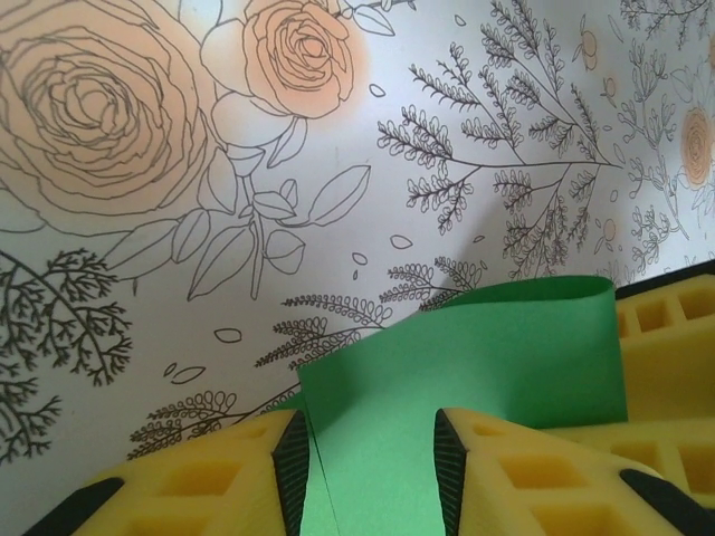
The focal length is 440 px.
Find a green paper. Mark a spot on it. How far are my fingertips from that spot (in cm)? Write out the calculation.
Where the fingertips would meet: at (369, 427), depth ~ 9.4 cm
Green paper: at (525, 352), depth ~ 10.9 cm
Ahead = object depth - fingertip depth = 10.9 - 9.4 = 1.5 cm
Right of the fingertips ~ 4.0 cm
Down from the fingertips ~ -1.3 cm
Total distance = sqrt(ahead**2 + right**2 + down**2) = sqrt(1.5**2 + 4.0**2 + (-1.3)**2) = 4.5 cm
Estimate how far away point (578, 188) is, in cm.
15.6
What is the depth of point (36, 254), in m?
0.068
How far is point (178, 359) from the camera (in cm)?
8.1
